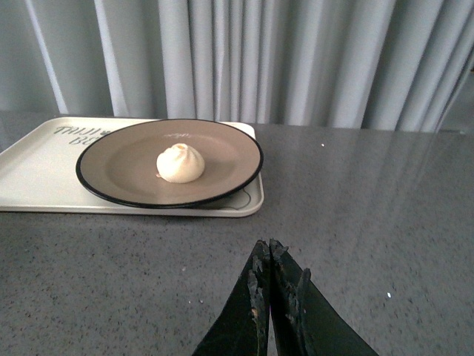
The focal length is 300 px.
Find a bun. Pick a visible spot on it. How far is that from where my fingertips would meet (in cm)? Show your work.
Where the fingertips would meet: pixel (260, 248), depth: about 10.0 cm
Bun: pixel (179, 163), depth: about 35.3 cm
Ahead = object depth - fingertip depth = 35.3 - 10.0 = 25.3 cm
Right of the fingertips: about -7.7 cm
Down from the fingertips: about -4.4 cm
Straight-line distance = sqrt(ahead^2 + right^2 + down^2) = sqrt(25.3^2 + (-7.7)^2 + (-4.4)^2) = 26.8 cm
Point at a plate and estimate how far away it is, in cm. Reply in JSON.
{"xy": [118, 166], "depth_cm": 38.0}
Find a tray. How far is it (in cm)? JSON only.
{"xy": [36, 170], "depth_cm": 43.0}
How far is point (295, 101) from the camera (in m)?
0.594
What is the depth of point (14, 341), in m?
0.221
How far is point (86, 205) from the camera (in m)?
0.358
